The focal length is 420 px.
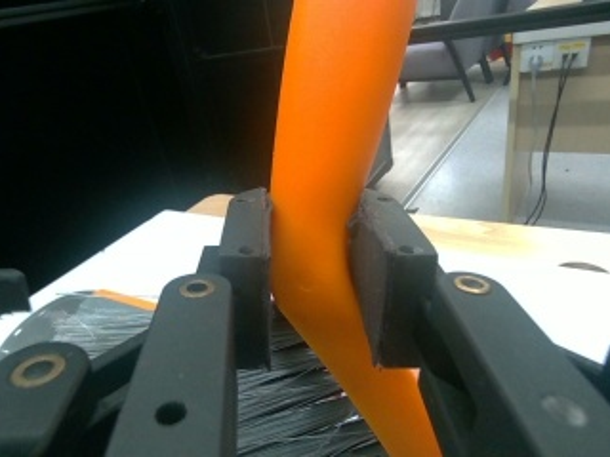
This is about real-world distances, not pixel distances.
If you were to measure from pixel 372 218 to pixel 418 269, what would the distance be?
1.7cm

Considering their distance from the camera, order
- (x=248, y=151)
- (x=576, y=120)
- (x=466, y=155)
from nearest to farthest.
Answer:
1. (x=576, y=120)
2. (x=248, y=151)
3. (x=466, y=155)

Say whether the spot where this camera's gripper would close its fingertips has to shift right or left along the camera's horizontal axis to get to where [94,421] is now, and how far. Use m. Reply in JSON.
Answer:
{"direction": "left", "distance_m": 0.032}

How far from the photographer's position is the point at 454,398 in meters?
0.069

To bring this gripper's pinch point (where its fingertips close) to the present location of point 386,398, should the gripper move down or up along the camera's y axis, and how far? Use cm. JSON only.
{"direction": "down", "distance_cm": 3.8}

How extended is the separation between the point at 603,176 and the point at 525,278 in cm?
153.7

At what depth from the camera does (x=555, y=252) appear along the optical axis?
0.428 m

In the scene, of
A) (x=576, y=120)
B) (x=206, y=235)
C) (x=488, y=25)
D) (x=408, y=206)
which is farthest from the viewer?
(x=408, y=206)

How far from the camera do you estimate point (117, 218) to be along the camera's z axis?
4.355ft

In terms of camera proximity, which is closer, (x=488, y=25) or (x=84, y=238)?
(x=488, y=25)

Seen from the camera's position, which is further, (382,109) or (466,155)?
(466,155)

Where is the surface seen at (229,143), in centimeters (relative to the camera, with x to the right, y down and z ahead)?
(-28.6, -32.0, 155.0)

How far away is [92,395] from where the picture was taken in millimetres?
60

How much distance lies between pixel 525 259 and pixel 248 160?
126.6 centimetres

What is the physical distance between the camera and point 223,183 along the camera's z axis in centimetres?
164.6

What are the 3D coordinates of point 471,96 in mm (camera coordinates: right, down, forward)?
(1311, -1047, 3345)

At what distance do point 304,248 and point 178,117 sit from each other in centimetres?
150.1

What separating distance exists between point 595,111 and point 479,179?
2.695ft

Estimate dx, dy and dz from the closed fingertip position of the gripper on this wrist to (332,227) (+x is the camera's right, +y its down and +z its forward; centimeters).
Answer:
(0.4, -0.7, -1.7)

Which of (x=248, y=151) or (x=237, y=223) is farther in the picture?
(x=248, y=151)

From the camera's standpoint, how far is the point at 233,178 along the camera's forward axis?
1.621 m

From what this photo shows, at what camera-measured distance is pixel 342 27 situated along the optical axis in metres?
0.080

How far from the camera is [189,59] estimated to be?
1398mm

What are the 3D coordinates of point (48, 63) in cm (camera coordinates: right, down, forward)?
(-70.0, -45.1, 108.2)

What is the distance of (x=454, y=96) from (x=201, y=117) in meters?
2.720

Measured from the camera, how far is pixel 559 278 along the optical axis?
1.229ft

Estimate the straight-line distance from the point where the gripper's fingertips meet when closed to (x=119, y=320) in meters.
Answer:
0.364
